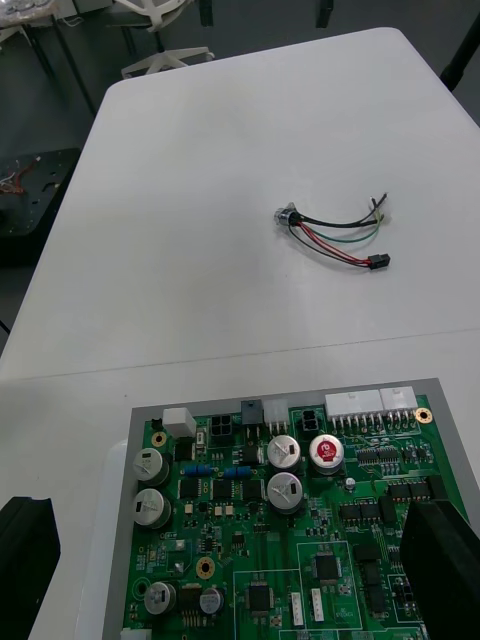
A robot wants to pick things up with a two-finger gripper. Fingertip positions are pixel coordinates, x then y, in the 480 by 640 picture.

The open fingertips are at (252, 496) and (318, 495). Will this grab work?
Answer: Yes

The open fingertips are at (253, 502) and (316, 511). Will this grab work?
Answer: Yes

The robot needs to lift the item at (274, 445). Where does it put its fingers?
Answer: [[269, 412], [303, 556]]

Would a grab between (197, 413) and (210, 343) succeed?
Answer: No

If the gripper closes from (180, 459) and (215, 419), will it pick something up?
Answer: No

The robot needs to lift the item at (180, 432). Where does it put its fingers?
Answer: [[182, 453], [185, 402]]

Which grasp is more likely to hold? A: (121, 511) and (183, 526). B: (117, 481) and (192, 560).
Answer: A

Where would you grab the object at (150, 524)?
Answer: [[100, 513], [207, 523]]

